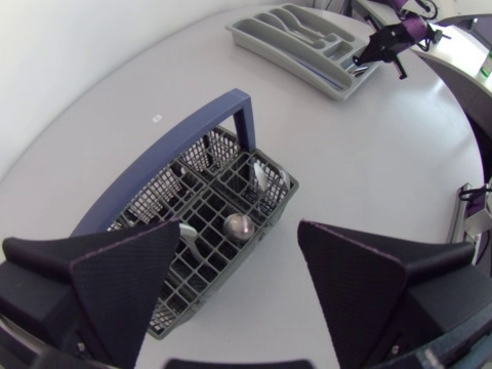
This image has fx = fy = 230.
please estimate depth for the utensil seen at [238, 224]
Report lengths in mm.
The distance between the lens and the utensil seen at [238, 224] is 199 mm.
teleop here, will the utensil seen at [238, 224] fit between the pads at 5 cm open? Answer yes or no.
Yes
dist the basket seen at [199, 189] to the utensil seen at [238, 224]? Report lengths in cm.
The distance separating the basket seen at [199, 189] and the utensil seen at [238, 224] is roughly 6.5 cm.
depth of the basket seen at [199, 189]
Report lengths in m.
Measured from the camera, the basket seen at [199, 189] is 0.241 m away.
